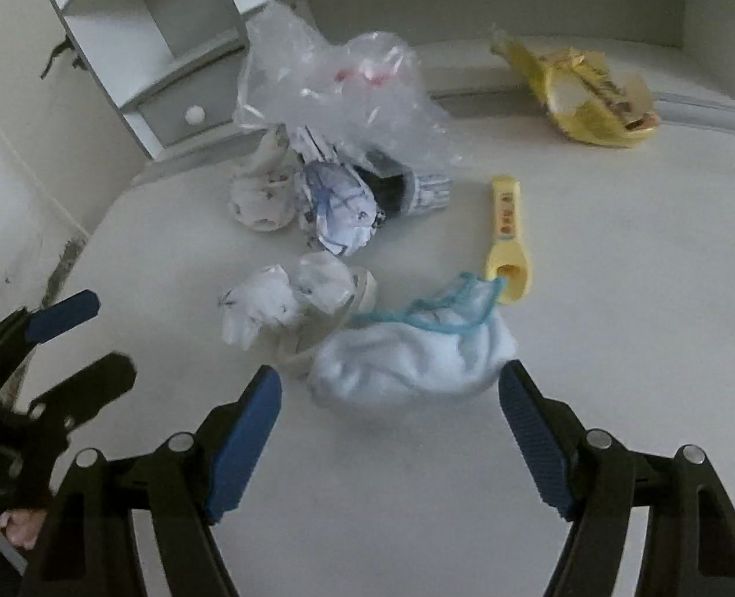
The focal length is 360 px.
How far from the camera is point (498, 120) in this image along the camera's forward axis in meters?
0.222

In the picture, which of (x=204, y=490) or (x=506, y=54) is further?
(x=506, y=54)

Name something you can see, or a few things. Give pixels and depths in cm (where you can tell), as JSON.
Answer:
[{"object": "small white wad", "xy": [285, 300], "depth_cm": 14.8}, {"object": "yellow scoop", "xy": [509, 231], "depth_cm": 15.5}, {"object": "clear plastic bag", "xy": [332, 91]}, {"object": "torn yellow wrapper", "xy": [588, 97], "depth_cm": 14.6}]

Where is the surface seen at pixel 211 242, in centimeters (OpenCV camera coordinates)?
(-11.8, -4.1, 25.1)

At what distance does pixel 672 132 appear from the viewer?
0.540ft

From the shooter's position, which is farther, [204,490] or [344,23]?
[344,23]

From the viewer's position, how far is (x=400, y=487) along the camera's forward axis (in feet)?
0.405

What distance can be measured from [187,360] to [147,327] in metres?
0.063

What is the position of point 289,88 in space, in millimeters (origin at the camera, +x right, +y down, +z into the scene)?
(-51, -130, 193)

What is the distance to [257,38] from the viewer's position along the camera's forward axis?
174 millimetres

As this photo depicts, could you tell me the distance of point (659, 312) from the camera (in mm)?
119

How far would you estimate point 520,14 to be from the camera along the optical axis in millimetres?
285

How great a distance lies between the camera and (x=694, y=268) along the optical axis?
0.391 feet

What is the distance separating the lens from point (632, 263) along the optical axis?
13.5 centimetres

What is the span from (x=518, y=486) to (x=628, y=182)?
17.4cm

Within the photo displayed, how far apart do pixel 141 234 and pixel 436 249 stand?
300 millimetres

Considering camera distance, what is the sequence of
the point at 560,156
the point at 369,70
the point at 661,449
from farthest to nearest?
the point at 560,156, the point at 369,70, the point at 661,449

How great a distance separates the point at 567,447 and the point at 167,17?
64.4cm
